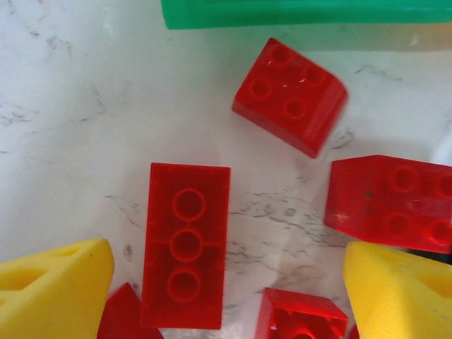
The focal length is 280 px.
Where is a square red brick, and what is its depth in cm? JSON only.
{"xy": [291, 95], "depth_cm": 11.5}
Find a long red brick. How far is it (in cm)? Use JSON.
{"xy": [185, 244], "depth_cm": 10.2}
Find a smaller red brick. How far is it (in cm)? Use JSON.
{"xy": [300, 318], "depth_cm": 11.1}
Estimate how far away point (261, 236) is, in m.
0.132
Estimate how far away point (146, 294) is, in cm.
10.0
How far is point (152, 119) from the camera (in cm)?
13.1
